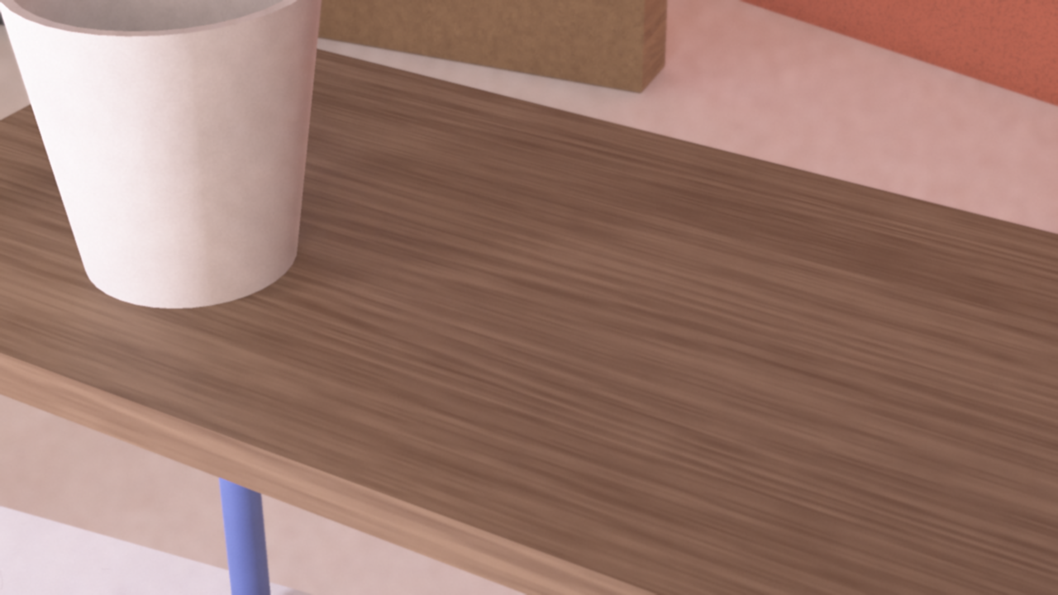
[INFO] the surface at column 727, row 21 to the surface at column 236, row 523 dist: 234.1 centimetres
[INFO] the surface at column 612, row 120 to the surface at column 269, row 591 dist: 196.5 centimetres
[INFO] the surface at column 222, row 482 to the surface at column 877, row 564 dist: 39.9 centimetres
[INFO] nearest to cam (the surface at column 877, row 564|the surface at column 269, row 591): The surface at column 877, row 564
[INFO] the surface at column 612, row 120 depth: 270.3 centimetres
